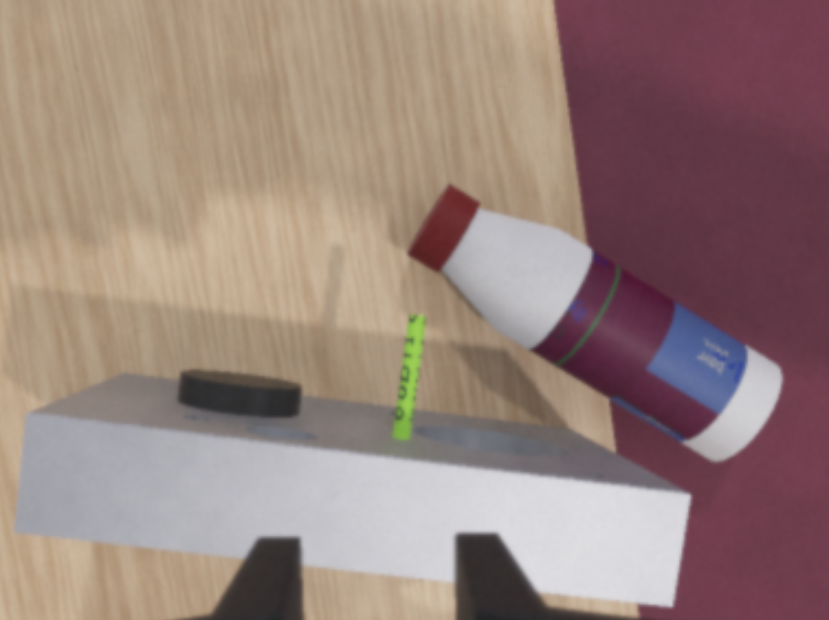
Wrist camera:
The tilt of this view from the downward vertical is 6 degrees.
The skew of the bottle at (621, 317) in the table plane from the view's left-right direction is 31 degrees.
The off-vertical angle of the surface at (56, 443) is 90 degrees.
